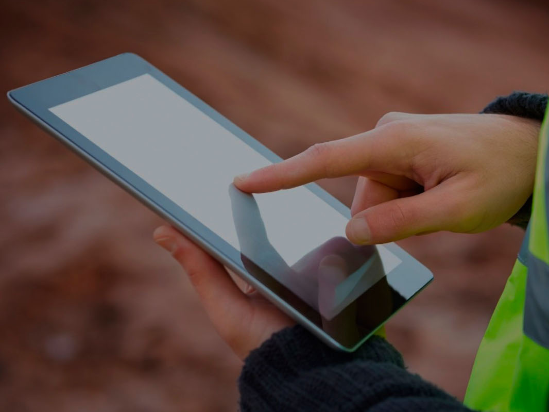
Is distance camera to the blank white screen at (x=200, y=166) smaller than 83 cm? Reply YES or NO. YES
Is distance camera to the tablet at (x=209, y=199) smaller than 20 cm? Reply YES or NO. NO
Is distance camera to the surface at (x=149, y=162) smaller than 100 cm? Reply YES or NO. YES
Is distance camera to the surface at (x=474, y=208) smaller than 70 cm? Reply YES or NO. YES
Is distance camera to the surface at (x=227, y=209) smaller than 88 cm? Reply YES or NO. YES
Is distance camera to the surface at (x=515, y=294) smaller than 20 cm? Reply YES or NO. NO
